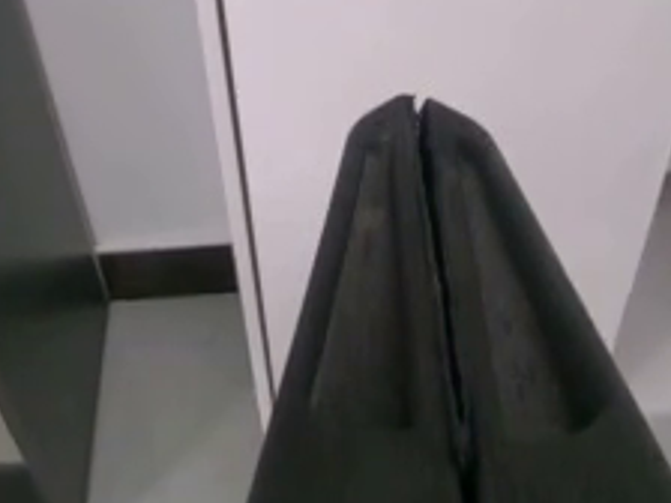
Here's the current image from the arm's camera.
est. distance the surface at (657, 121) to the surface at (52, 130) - 52.9 cm.
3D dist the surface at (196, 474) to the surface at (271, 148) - 49.6 cm.
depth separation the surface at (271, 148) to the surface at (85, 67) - 31.1 cm.
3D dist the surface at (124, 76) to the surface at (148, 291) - 28.7 cm.
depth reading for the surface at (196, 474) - 93.8 cm.
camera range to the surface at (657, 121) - 54.4 cm.
